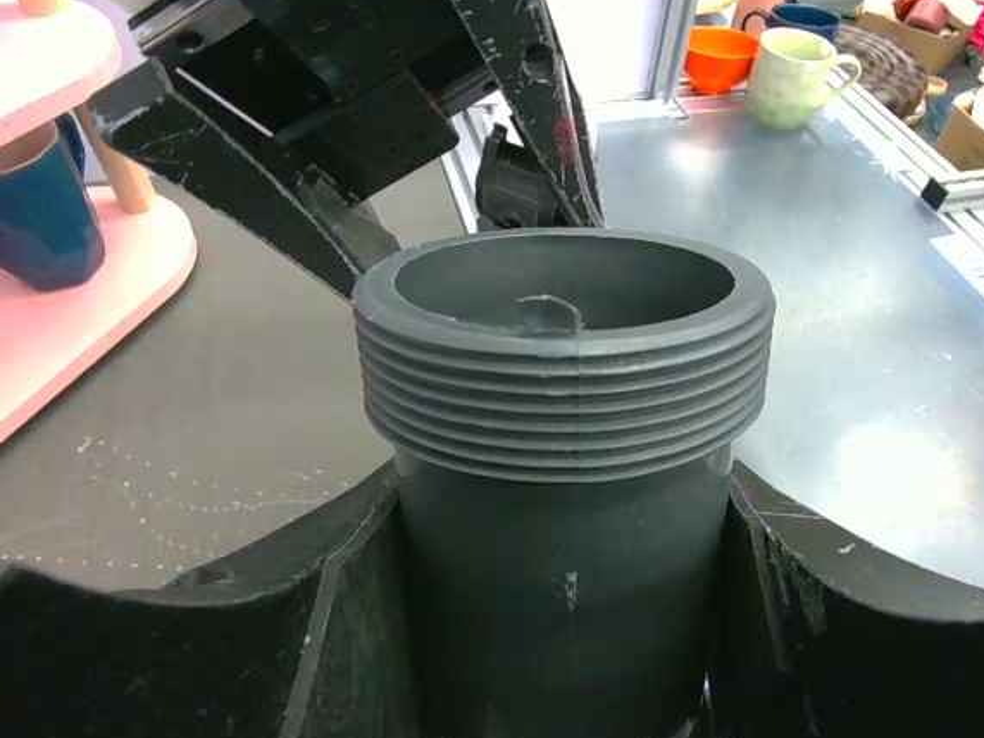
<question>Check whether the orange bowl measures more than 50 mm from side to side.</question>
<answer>Yes.</answer>
